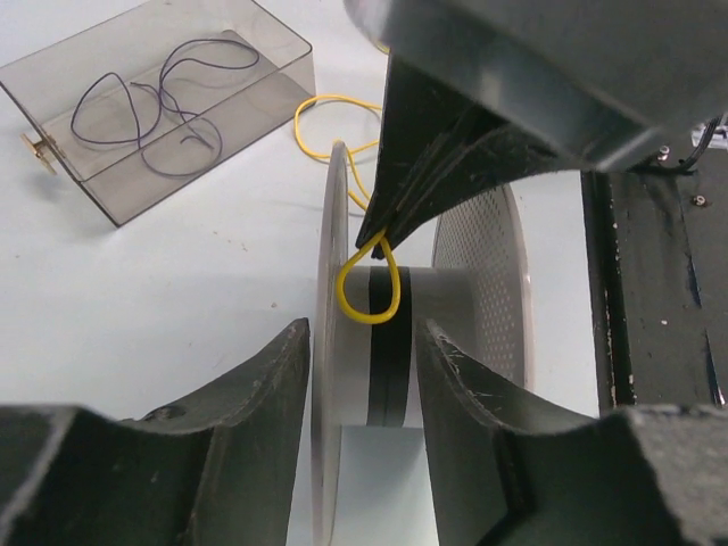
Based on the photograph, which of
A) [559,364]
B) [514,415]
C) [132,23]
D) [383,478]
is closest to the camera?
[514,415]

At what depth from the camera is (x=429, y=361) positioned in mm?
124

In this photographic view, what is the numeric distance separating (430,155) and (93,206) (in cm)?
35.7

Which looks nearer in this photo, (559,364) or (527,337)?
(527,337)

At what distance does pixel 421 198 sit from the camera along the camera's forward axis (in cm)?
15.5

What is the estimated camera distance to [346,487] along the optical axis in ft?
0.946

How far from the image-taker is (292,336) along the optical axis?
12.6cm

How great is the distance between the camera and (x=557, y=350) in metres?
0.334

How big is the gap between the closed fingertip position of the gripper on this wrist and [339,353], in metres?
0.040

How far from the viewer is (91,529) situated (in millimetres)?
40

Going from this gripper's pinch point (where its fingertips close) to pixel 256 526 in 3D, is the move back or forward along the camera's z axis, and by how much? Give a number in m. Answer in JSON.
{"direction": "back", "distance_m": 0.067}

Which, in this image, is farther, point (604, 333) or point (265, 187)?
point (265, 187)

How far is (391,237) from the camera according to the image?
0.180 metres

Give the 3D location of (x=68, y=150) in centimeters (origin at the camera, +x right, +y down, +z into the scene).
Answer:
(-27.8, -11.7, 40.9)

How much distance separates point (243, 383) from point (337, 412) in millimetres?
110

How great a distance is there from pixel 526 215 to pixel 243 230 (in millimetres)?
244

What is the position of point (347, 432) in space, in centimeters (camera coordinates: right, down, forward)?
(-1.4, 10.7, 30.3)

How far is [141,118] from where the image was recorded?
0.427m

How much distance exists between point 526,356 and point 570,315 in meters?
0.249

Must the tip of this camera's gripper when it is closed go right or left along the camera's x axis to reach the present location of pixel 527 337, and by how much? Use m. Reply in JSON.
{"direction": "right", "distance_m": 0.048}

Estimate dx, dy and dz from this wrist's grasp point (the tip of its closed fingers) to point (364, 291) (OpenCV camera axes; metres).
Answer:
(0.000, -0.011, 0.044)

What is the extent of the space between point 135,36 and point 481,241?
16.96 inches

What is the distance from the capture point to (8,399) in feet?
1.010

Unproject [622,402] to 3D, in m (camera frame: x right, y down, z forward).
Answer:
(0.186, 0.092, 0.321)

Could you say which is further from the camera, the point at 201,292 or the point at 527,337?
the point at 201,292

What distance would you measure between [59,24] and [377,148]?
39.2cm

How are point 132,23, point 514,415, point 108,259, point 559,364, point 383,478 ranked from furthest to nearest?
point 132,23, point 108,259, point 559,364, point 383,478, point 514,415
